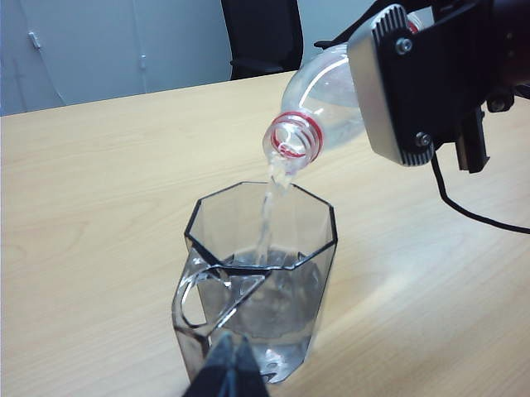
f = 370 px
- Is the robot's tool lined up with the bottle at pixel 319,119, allowing 1.7 cm of error? Return JSON.
- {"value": false}
- What's the distance to the bottle at pixel 319,119 from the camera position, in centimetres? Return JSON.
- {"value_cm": 21.5}
